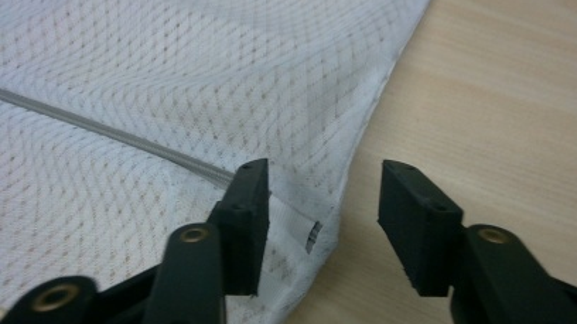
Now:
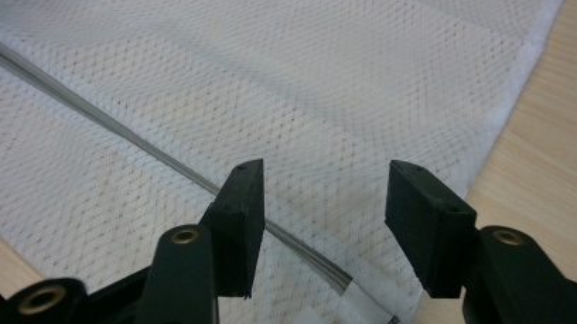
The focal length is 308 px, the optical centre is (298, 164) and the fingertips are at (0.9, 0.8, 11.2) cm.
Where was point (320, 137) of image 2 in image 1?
[213, 39]
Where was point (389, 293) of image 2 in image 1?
[308, 196]
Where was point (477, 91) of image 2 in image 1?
out of view
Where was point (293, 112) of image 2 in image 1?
[177, 15]
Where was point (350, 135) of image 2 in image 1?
[247, 27]
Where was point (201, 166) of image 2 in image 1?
[75, 103]
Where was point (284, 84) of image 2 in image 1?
out of view
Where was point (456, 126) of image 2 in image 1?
out of view
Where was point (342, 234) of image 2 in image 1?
[252, 144]
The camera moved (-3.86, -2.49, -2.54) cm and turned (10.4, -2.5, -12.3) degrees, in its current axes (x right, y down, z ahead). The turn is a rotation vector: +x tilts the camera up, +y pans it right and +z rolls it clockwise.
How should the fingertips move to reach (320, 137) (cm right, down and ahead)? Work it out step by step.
Match in image 1: (213, 39)
Lens distortion: small
With the camera's turn undone = (213, 39) rotated by (-10.4, 2.5, 12.3) degrees = (253, 88)
Parallax in x = 253 - 320 = -67 px
Pixels from centre = 253 - 298 = -45 px
Depth = (focal length × move right - pixels from centre × move ahead) / parallax = (308 × (-3.86) - (-45) × (-2.54)) / (-67) = (-1188.88 - 114.3) / (-67) = -1303.18 / (-67) = 19.5 cm
Right of the camera = (x - centre x) × depth / focal length = (320 - 298) × 19.5 / 308 = 1.4 cm
Down from the camera = (y - centre y) × depth / focal length = (137 - 164) × 19.5 / 308 = -1.7 cm
Offset = (right, down, depth) - fingertips = (1.4, -1.7, 19.5) - (0.9, 0.8, 11.2) = (0.5, -2.5, 8.3) cm
If I closed now, would that point be between the fingertips? no
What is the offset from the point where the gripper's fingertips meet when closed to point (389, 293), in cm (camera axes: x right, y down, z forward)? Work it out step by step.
Match in image 1: (308, 196)
Lens distortion: small
With the camera's turn undone = (308, 196) rotated by (-10.4, 2.5, 12.3) degrees = (309, 257)
Parallax in x = 309 - 389 = -80 px
Pixels from centre = 309 - 298 = 11 px
Depth = (focal length × move right - pixels from centre × move ahead) / parallax = (308 × (-3.86) - 11 × (-2.54)) / (-80) = (-1188.88 - (-27.94)) / (-80) = -1160.94 / (-80) = 14.5 cm
Right of the camera = (x - centre x) × depth / focal length = (389 - 298) × 14.5 / 308 = 4.3 cm
Down from the camera = (y - centre y) × depth / focal length = (293 - 164) × 14.5 / 308 = 6.1 cm
Offset = (right, down, depth) - fingertips = (4.3, 6.1, 14.5) - (0.9, 0.8, 11.2) = (3.4, 5.3, 3.3) cm
If I closed now, would that point be between the fingertips? no
